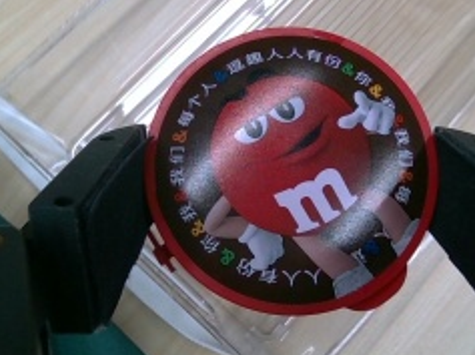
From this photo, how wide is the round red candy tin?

6.2 centimetres.

